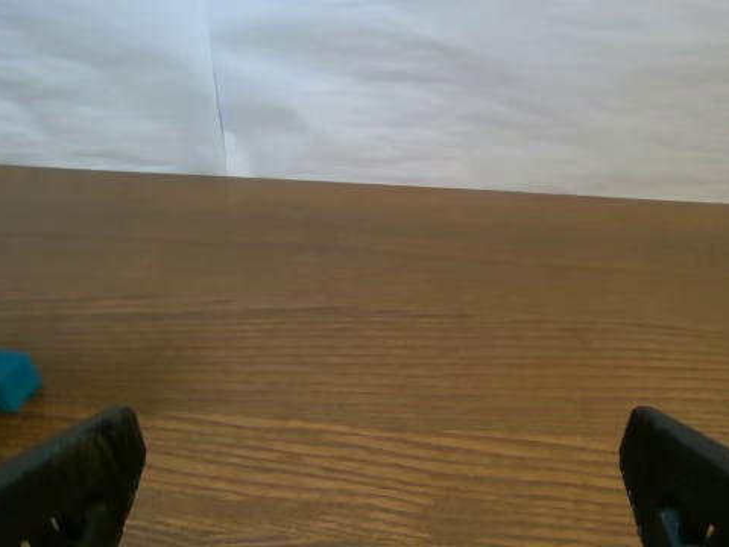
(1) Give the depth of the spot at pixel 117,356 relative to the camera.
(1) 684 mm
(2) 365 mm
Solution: (2)
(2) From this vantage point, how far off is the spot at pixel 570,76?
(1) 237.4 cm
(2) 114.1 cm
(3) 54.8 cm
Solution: (3)
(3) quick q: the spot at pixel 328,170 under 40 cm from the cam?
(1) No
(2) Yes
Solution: (1)
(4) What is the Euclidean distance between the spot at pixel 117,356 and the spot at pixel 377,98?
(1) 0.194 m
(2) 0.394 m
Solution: (2)
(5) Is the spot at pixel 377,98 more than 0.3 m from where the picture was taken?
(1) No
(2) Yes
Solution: (2)
